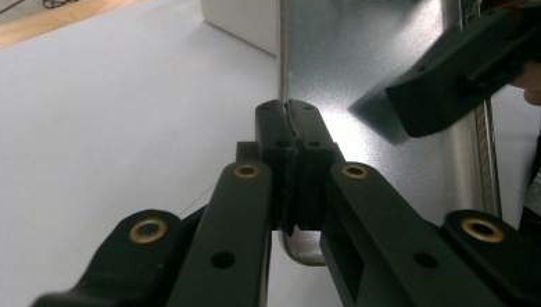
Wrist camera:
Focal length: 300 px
### In terms of depth, which comes first from the camera: the spot at pixel [32, 24] or the spot at pixel [68, 261]?
The spot at pixel [68, 261]

### How far away from the viewer does the spot at pixel [115, 218] sit? A rough figure will do.
21 centimeters

### What's the z-distance of the spot at pixel [54, 167] from the camera? A rough figure will do.
23 centimeters

### Along the viewing direction, how far away is the spot at pixel [427, 279]? A rough figure will do.
5 centimeters

